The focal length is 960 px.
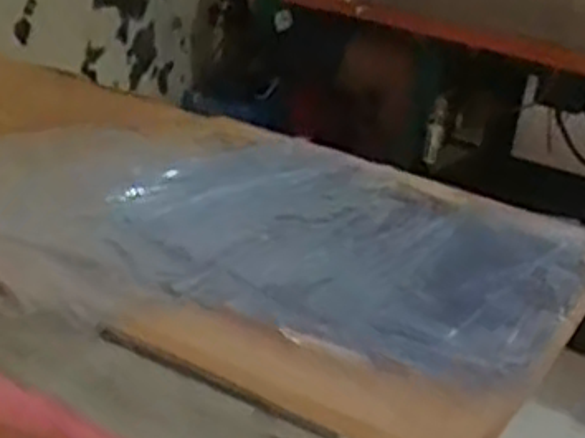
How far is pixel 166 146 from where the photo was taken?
1.030 m

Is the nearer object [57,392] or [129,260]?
[57,392]

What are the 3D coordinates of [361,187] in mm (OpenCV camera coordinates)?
(67, -31, 957)

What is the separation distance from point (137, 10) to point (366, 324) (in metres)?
2.154

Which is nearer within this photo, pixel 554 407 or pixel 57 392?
pixel 57 392

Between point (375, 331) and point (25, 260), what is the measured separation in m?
0.267

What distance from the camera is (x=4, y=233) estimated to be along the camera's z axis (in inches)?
29.32

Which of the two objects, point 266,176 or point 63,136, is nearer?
point 266,176

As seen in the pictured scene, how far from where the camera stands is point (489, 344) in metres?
0.695

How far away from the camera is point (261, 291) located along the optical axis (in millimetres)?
732

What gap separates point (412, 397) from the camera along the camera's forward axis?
0.618m

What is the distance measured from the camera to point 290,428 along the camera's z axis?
0.578 meters

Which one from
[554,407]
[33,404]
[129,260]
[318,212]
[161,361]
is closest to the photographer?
[33,404]

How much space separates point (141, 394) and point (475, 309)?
0.879 feet

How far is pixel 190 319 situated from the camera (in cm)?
67.9

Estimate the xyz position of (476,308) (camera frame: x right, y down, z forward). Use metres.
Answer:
(0.139, 0.067, 0.732)

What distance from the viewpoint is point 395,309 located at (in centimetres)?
70.9

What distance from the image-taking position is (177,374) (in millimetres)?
619

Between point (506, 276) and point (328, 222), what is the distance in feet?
0.525

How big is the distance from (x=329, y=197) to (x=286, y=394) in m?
0.334

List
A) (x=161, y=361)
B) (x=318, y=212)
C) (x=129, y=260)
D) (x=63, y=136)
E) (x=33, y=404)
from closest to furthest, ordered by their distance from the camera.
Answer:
(x=33, y=404) < (x=161, y=361) < (x=129, y=260) < (x=318, y=212) < (x=63, y=136)

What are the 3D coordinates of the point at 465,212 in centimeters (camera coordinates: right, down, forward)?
(16.5, -0.6, 92.9)

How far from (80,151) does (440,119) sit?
1.941 metres
